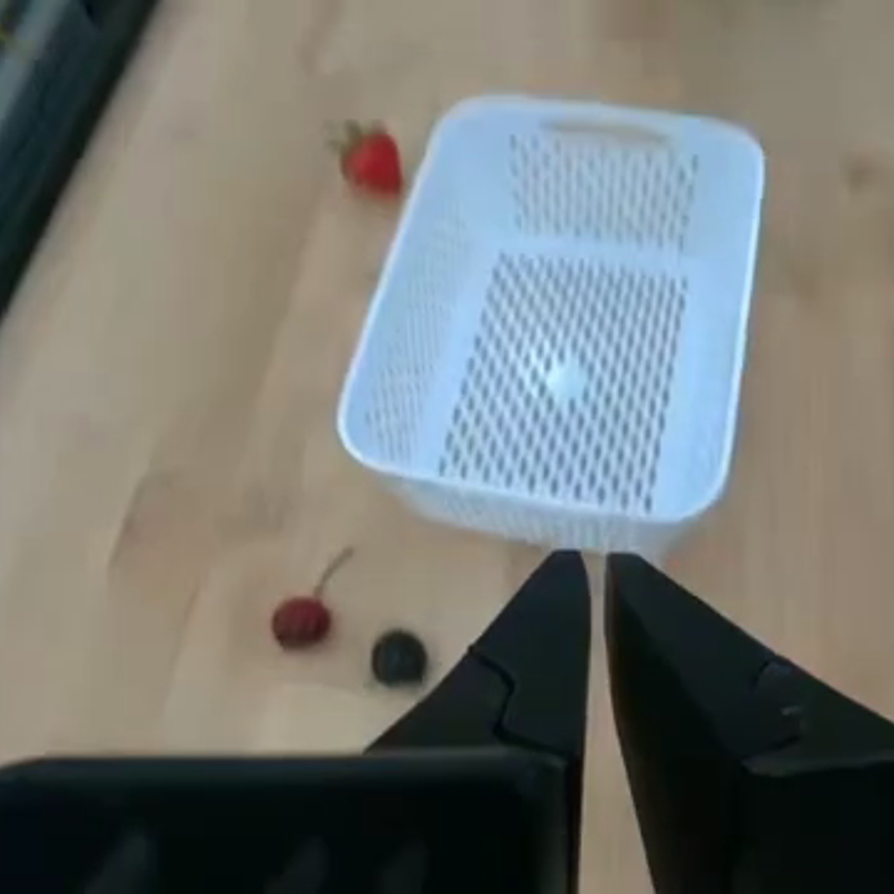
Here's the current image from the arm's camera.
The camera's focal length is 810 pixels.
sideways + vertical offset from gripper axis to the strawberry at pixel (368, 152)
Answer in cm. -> 10.2 cm left / 6.1 cm up
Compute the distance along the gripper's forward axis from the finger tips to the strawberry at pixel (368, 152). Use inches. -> 15.3 in
